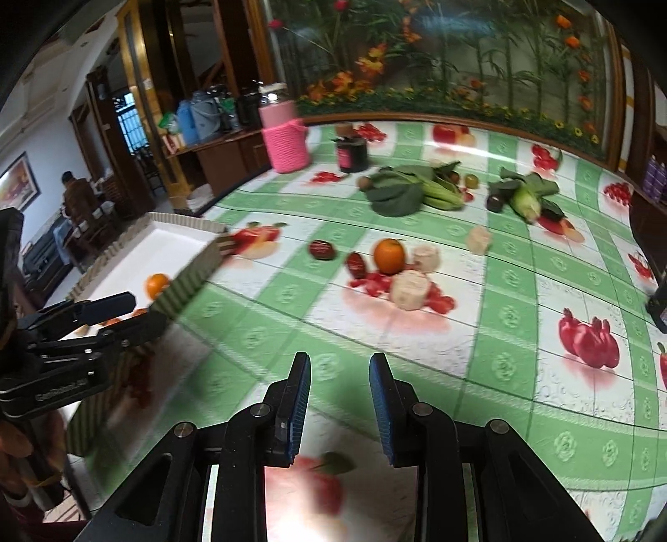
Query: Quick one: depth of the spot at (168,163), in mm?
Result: Roughly 1600 millimeters from the viewpoint.
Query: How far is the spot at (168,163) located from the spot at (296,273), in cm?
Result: roughly 219.9 centimeters
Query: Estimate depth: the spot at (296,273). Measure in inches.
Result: It's roughly 10.0 inches from the lens.
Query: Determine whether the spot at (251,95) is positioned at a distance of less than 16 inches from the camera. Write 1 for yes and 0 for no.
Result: 0
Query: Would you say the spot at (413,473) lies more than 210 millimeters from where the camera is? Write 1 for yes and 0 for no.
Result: 0
